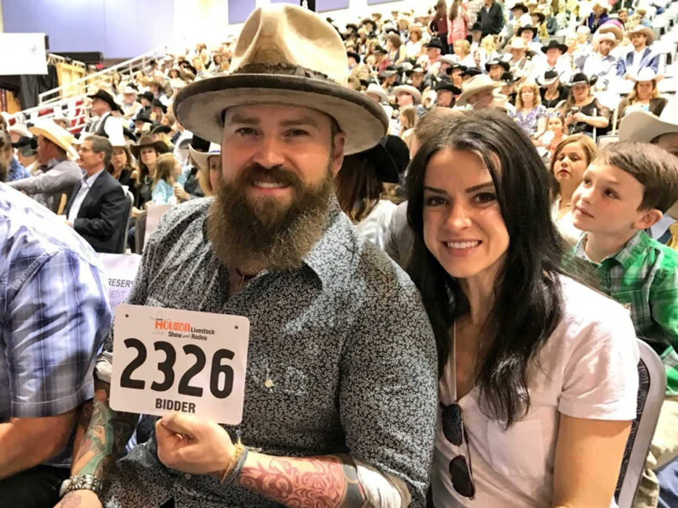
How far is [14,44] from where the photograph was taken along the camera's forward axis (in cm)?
1159

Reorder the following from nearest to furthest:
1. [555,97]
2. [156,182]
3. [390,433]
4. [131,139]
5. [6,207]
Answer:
[390,433] → [6,207] → [156,182] → [555,97] → [131,139]

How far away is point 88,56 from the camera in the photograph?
23.4 m

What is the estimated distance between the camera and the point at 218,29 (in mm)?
25953

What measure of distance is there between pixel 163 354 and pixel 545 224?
94 centimetres

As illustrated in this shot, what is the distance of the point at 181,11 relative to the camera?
24672 millimetres

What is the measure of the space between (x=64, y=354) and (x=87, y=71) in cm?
2399

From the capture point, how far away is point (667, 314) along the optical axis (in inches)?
79.5

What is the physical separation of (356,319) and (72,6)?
2662 cm

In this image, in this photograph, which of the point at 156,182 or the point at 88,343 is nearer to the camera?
the point at 88,343

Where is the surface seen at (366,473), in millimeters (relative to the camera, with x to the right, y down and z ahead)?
(60, 478, 1298)

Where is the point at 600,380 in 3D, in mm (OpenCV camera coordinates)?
(573, 277, 1309)

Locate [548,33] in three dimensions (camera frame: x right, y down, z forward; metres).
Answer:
(5.13, -5.40, 14.59)

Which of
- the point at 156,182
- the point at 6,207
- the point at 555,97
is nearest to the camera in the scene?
the point at 6,207

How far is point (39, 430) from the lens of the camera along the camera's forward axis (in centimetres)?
148

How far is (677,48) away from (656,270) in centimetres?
1124

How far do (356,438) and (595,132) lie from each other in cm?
691

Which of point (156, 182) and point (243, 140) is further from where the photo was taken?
point (156, 182)

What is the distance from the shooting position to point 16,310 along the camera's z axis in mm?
1445

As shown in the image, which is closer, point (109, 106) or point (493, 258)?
point (493, 258)

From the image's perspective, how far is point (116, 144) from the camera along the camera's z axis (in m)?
7.73

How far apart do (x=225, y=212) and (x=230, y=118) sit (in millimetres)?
235

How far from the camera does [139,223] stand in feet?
13.0
